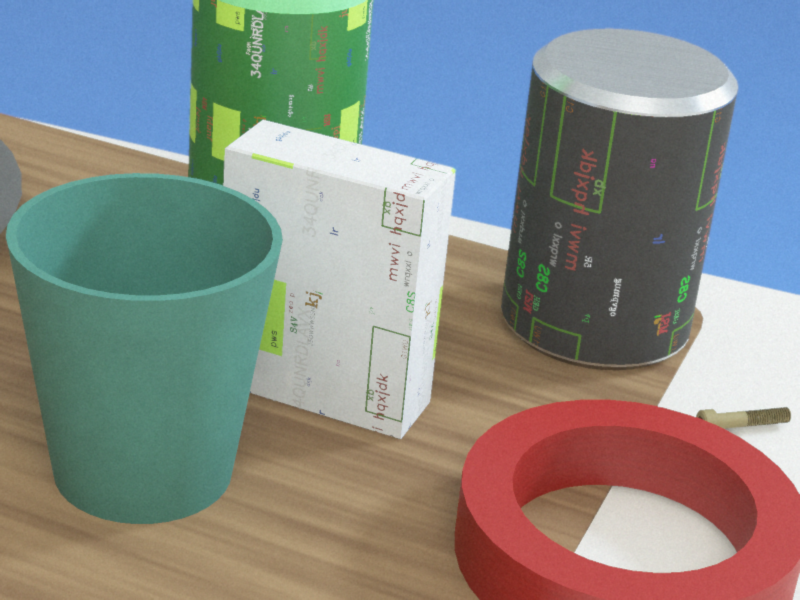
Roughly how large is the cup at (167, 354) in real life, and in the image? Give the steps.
Actual size ≈ 11.0 cm
Endpoints: (131, 173), (198, 511)
Size in the image = √((198 − 131)² + (511 − 173)²) = 345 px
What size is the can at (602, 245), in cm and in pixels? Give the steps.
Actual size ≈ 12.7 cm
Endpoints: (579, 366), (643, 31)
Size in the image = √((643 − 579)² + (366 − 31)²) = 341 px
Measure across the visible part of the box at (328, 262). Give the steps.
Actual size ≈ 9.6 cm
Endpoints: (312, 411), (342, 140)
Size in the image = √((342 − 312)² + (411 − 140)²) = 273 px
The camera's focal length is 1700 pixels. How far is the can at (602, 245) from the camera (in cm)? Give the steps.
Distance = focal length × actual size / size in the image = 1700 × 12.7 / 341 = 63.3 cm
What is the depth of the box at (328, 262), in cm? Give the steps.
Distance = focal length × actual size / size in the image = 1700 × 9.6 / 273 = 59.8 cm
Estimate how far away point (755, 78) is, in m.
2.603
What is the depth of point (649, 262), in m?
0.610
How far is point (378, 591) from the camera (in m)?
0.513
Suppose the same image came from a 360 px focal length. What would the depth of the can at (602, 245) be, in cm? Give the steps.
Distance = focal length × actual size / size in the image = 360 × 12.7 / 341 = 13.4 cm
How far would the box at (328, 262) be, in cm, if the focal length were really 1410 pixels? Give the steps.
Distance = focal length × actual size / size in the image = 1410 × 9.6 / 273 = 49.6 cm
